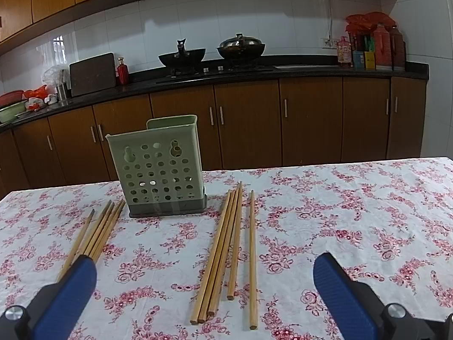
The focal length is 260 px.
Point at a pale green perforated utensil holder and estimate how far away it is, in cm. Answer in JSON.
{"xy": [159, 167], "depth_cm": 38.2}
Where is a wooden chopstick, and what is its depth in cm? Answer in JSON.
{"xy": [225, 207], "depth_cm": 41.0}
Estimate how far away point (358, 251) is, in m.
0.28
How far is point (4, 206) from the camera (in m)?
0.52
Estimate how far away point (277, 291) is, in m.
0.26
